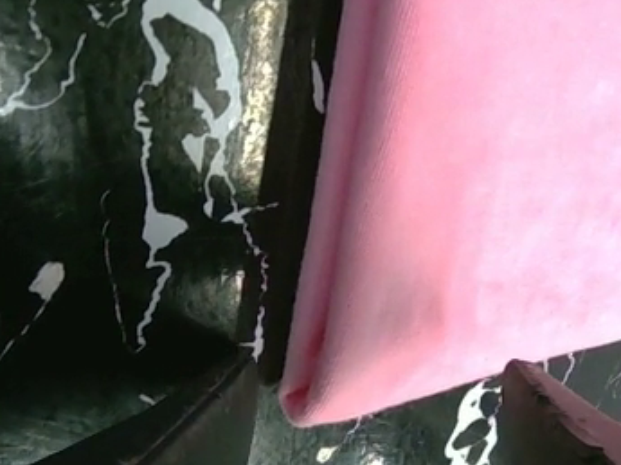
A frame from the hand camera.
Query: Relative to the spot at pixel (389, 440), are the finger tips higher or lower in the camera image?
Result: higher
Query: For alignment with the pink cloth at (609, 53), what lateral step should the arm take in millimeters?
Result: right by 54
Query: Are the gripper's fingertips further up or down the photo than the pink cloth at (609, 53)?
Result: down
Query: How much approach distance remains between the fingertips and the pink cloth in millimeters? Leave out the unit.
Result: 65
